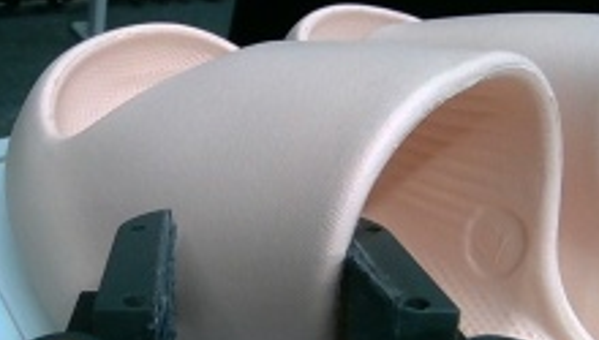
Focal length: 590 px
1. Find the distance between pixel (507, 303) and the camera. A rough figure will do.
14 centimeters
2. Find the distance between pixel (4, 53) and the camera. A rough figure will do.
183 centimeters
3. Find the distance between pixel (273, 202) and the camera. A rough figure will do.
9 centimeters
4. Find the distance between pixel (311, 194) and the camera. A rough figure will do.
9 centimeters
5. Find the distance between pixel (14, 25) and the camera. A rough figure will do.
199 centimeters
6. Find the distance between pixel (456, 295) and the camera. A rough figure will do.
14 centimeters
